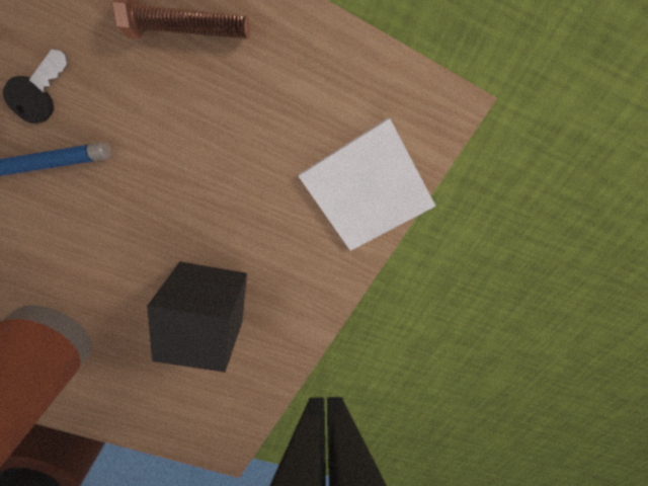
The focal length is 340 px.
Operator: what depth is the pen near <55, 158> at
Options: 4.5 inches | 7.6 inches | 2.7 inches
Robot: 7.6 inches
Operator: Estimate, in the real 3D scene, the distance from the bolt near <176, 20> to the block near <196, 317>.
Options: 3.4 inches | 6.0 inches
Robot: 6.0 inches
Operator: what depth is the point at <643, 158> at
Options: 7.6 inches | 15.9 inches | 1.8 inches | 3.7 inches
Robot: 7.6 inches
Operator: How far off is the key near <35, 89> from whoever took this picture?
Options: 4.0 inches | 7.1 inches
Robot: 7.1 inches
